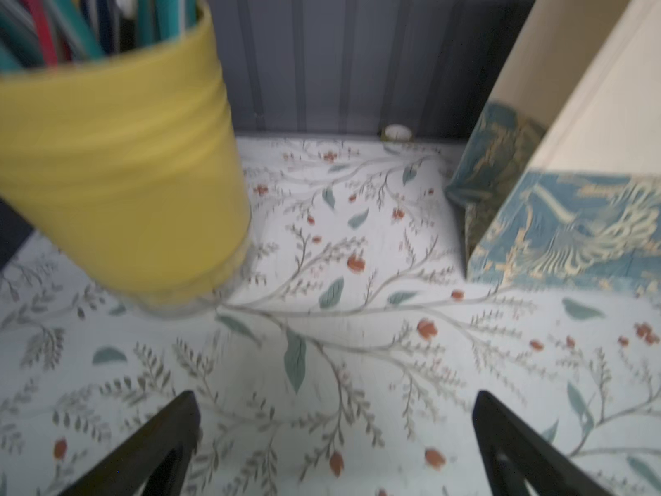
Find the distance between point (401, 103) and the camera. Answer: 14.2in.
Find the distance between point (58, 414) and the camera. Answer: 6.6in.
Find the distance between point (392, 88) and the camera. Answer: 13.7in.
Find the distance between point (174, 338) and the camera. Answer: 7.7in.
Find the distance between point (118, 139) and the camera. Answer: 3.9in.
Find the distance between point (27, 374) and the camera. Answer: 7.1in.
